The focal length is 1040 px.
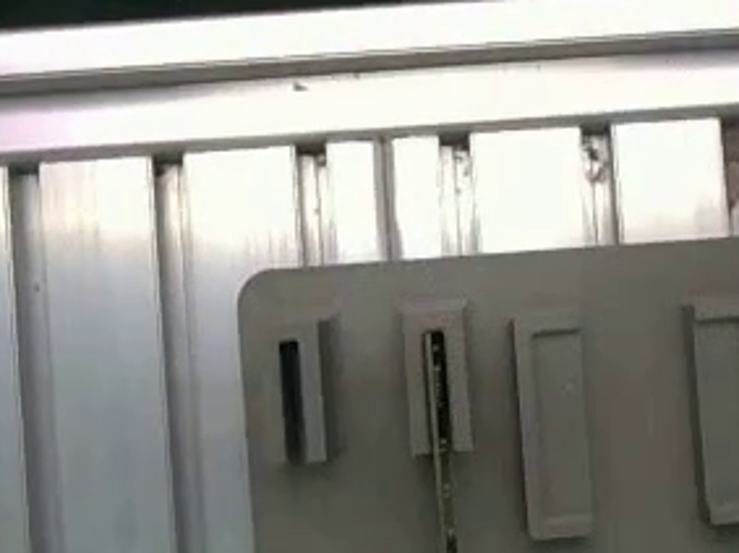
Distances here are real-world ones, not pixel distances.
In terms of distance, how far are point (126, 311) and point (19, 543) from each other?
69 mm

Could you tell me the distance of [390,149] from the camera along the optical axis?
29.1cm

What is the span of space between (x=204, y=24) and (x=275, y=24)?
0.77 inches

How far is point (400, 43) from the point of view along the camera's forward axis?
29.0 cm

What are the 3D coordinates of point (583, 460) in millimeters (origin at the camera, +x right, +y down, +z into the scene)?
(56, 48, 266)

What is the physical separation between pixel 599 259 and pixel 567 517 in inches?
2.73

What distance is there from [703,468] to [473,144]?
10.8cm

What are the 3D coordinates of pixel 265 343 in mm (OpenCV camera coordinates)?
(-25, 17, 261)

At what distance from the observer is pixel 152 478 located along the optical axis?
289 mm

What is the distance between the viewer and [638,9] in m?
0.286

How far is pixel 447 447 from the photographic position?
25.9 centimetres

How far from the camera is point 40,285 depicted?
11.69 inches

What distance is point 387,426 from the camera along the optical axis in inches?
10.97

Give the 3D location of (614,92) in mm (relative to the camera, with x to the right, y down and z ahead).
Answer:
(70, -52, 288)

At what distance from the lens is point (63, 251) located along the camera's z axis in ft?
0.966

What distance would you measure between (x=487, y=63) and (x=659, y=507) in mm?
132

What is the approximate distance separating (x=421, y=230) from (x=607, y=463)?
0.266 feet

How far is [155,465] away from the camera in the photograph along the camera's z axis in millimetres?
289
